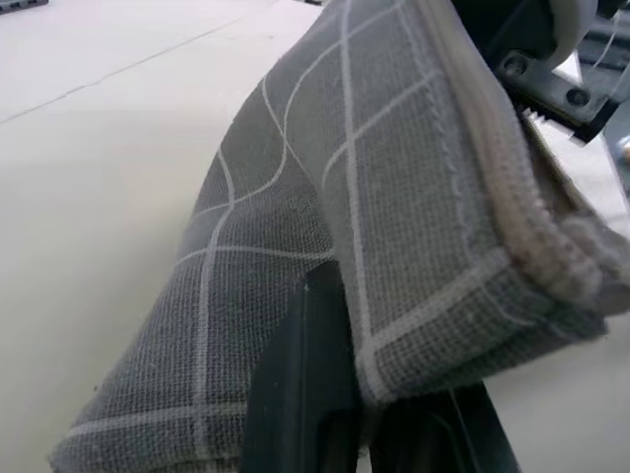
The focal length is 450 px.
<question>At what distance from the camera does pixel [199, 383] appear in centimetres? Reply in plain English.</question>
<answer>Pixel [199, 383] sits 7.5 cm from the camera.</answer>
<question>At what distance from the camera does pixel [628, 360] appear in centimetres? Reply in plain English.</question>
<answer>Pixel [628, 360] sits 20.5 cm from the camera.</answer>
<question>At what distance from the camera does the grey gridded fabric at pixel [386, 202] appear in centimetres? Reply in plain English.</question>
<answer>The grey gridded fabric at pixel [386, 202] sits 6.8 cm from the camera.</answer>
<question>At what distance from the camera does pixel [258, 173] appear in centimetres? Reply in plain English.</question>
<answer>Pixel [258, 173] sits 13.4 cm from the camera.</answer>
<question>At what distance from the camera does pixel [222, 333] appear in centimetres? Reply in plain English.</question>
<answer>Pixel [222, 333] sits 8.4 cm from the camera.</answer>
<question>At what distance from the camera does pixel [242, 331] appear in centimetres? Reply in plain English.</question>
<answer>Pixel [242, 331] sits 8.5 cm from the camera.</answer>
